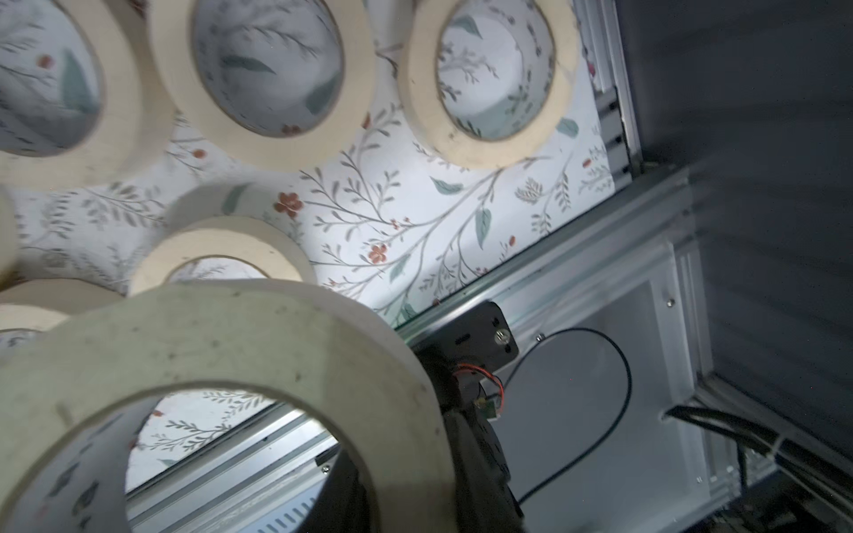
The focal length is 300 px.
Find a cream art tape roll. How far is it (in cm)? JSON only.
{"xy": [268, 71], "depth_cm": 19.7}
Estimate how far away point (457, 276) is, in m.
0.272
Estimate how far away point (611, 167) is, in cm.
28.8
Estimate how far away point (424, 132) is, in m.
0.200
